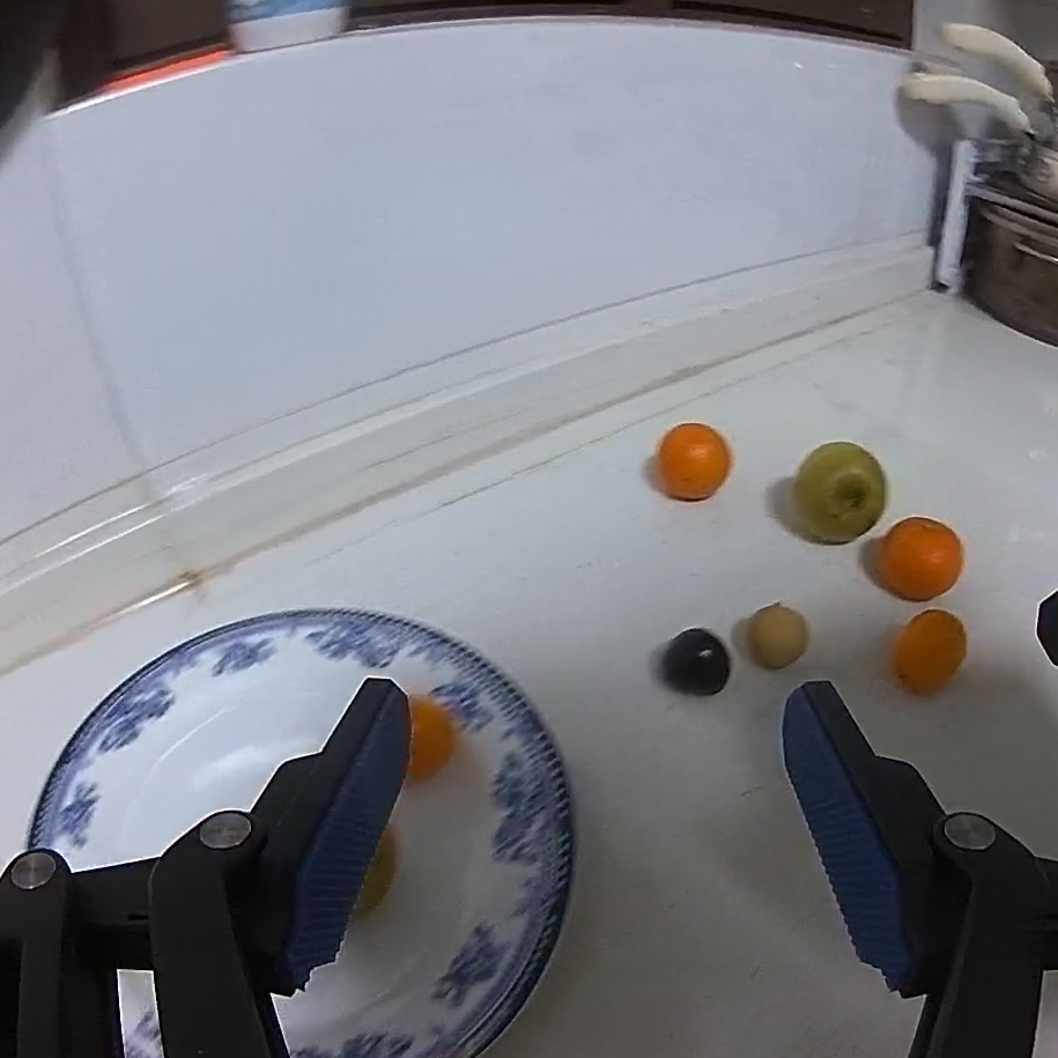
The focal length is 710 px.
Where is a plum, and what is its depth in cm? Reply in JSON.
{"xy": [698, 660], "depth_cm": 26.8}
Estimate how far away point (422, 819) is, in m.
0.229
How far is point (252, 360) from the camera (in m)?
0.319
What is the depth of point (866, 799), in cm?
8.1
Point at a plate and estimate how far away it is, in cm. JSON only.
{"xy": [542, 835], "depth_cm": 21.7}
